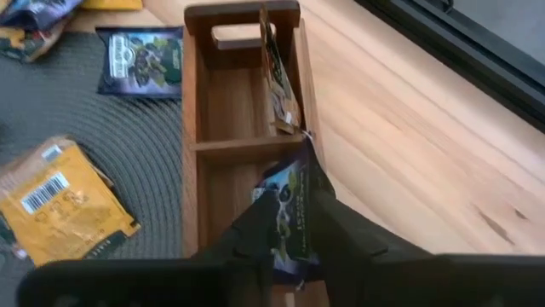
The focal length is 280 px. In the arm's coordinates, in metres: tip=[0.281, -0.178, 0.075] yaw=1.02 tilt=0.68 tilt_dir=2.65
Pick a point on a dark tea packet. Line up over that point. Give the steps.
Dark tea packet: at (288, 214)
Going straight down, the gripper lands at: (295, 206)
Gap right in the picture ≈ -0.003 m
Gap up in the picture ≈ -0.003 m
Picture right, in the arm's axes = (cos(yaw), sin(yaw)) = (cos(1.02), sin(1.02)) = (0.523, 0.852)
Picture up, in the arm's axes = (-sin(yaw), cos(yaw)) = (-0.852, 0.523)
Move = gap right × picture right + gap up × picture up = -0.003 × (0.523, 0.852) + (-0.003) × (-0.852, 0.523) = (0.001, -0.004) m
New position = tip + move = (0.281, -0.178) + (0.001, -0.004) = (0.282, -0.182) m
Length of the move = √(0.001² + (-0.004)²) = 0.004 m
Lined up before the move (within 0.02 m)? 0.004 < 0.02, so yes
